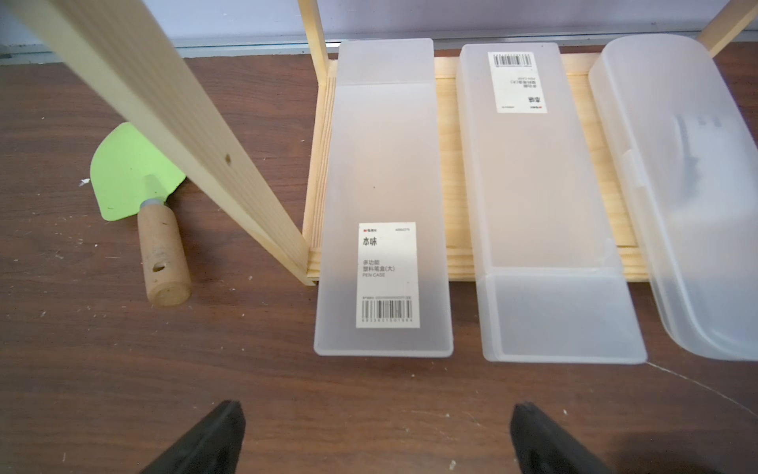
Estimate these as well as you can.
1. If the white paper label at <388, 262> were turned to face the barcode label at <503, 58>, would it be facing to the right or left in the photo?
right
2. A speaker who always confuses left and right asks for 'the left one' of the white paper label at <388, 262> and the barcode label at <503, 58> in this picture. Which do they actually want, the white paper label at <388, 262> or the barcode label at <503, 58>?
the barcode label
